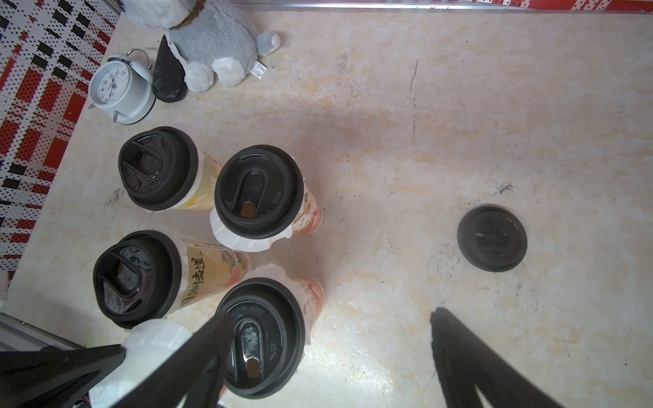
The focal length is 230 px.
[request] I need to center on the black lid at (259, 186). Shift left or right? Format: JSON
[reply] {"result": "left"}
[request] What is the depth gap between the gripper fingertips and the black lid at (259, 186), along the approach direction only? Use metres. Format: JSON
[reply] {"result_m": 0.140}
